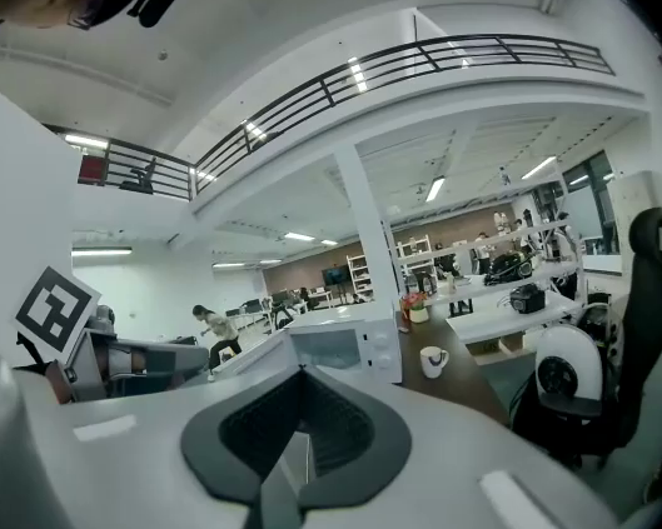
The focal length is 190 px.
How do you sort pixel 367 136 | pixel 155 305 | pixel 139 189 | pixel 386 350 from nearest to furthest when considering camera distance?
pixel 386 350 < pixel 367 136 < pixel 139 189 < pixel 155 305

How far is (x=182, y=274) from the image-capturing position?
3.14 meters

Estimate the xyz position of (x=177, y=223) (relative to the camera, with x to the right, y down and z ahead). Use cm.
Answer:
(-218.2, -63.8, 219.2)

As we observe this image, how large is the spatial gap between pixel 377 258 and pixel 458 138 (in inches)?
80.47

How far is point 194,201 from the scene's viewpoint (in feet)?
7.62

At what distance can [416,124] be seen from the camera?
4.795ft

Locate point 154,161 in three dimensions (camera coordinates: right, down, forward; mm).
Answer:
(-2778, -1750, 2118)

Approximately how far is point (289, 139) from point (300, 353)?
195.8 cm

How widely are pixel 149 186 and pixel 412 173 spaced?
4189 mm

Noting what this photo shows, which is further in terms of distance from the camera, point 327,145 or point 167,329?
point 167,329

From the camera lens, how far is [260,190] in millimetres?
2032

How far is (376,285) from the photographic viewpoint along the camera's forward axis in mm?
1626

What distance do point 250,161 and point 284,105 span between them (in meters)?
1.04

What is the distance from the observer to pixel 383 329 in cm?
56.8

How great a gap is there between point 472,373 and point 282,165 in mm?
2211

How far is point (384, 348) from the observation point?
56.6 cm

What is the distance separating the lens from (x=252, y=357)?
1.646 feet

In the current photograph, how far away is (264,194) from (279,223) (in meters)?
1.93

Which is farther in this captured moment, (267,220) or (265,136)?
(267,220)

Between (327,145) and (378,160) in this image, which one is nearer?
(327,145)

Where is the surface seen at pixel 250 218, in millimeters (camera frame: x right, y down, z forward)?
(-1471, -883, 3299)

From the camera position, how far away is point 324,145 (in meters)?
1.72

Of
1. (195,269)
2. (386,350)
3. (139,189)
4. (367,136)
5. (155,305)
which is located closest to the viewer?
(386,350)
